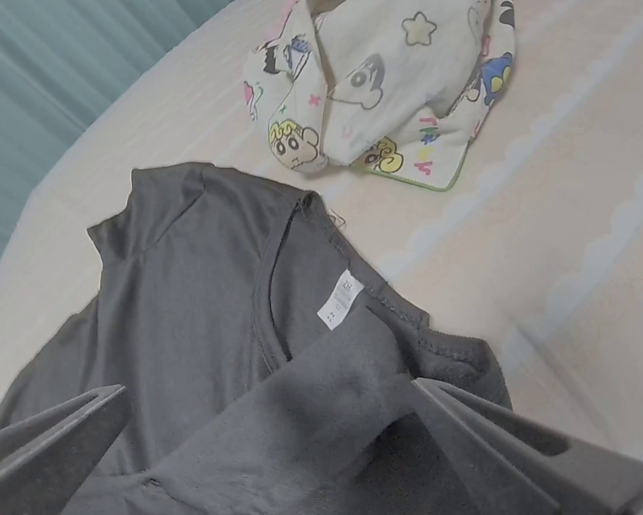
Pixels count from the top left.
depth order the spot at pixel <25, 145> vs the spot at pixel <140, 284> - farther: The spot at pixel <25, 145>
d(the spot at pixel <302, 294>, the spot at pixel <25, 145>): 72 inches
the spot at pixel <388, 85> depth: 7 inches
